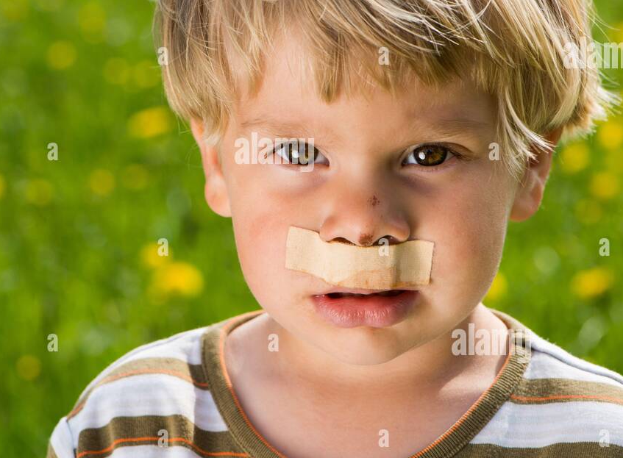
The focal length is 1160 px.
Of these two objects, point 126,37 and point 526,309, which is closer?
point 526,309

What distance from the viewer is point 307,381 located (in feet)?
4.66

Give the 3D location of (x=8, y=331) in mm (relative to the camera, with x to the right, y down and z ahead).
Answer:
(-572, 193, 2171)

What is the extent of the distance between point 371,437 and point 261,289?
242 millimetres

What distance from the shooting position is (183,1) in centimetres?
136

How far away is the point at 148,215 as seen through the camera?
2541 mm

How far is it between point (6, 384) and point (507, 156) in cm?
116

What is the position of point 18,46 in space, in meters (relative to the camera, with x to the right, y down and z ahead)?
(-0.83, -0.52, 3.25)

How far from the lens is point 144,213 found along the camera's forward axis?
100 inches

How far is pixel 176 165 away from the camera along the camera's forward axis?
2.74 metres

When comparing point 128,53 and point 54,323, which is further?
point 128,53

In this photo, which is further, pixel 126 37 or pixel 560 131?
pixel 126 37

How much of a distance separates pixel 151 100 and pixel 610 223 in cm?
122

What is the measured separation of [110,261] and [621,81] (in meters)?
1.47

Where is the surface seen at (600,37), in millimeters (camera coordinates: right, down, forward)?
(807, -534, 3235)

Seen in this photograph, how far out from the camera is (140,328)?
219 centimetres

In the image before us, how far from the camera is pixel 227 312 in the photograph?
2.22 meters

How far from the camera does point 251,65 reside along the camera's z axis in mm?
1236

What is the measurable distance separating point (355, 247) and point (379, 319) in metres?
0.09

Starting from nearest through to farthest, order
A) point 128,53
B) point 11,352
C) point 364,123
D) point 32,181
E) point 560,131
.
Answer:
point 364,123
point 560,131
point 11,352
point 32,181
point 128,53

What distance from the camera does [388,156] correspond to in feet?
3.91

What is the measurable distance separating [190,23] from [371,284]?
0.38 metres

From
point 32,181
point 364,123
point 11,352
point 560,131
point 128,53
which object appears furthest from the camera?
point 128,53
